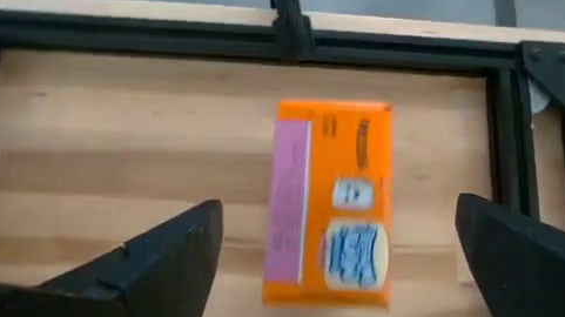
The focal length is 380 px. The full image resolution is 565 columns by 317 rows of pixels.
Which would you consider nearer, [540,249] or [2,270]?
[540,249]

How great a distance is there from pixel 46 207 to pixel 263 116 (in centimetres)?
15.1

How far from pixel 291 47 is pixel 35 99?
0.177 metres

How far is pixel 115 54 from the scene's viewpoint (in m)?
0.270

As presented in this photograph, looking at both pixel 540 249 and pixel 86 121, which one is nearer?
pixel 540 249

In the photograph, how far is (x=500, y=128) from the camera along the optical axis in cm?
25.2

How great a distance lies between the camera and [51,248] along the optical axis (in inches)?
9.83

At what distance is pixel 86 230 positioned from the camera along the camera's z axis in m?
0.251

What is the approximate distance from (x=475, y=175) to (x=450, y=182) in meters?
0.019

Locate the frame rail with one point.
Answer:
(275,41)

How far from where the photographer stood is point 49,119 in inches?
10.40

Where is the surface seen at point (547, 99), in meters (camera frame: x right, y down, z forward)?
(0.181, -0.040, 0.247)

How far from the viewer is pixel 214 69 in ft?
0.881

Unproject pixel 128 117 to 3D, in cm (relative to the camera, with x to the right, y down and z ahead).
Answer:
(-10.3, -2.8, 26.4)

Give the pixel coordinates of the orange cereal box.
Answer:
[328, 206]

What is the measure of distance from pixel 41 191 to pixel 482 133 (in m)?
0.300

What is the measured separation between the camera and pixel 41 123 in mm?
264

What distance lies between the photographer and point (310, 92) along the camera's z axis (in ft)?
0.868
